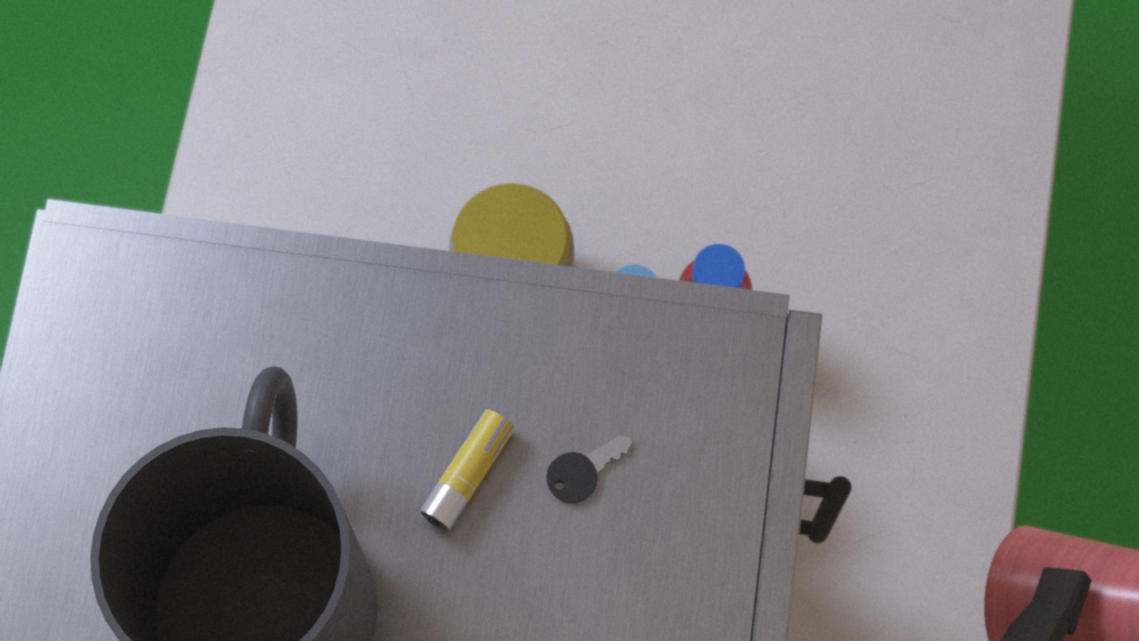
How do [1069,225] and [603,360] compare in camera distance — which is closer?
[603,360]

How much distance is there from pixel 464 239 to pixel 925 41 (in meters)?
0.360

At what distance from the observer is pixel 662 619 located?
871 millimetres

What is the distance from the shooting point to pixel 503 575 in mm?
877

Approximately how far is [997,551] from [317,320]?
347mm

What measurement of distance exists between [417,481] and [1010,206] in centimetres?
63.4

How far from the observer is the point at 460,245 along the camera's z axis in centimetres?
128.7

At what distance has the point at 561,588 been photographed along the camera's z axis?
0.875 meters

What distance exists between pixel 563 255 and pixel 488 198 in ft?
0.188

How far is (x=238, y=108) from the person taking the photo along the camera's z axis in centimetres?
142.6

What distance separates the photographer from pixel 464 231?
128.9 cm

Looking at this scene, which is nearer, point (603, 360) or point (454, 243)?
point (603, 360)

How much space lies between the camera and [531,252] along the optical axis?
1285mm

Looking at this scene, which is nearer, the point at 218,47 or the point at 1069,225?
the point at 218,47

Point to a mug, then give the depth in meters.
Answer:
[232,539], 0.878 meters

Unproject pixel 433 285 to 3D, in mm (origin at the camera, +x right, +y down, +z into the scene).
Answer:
(-57, -15, 915)

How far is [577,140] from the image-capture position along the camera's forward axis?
1.418 m

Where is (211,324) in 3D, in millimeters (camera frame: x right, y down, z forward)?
(-149, 2, 910)
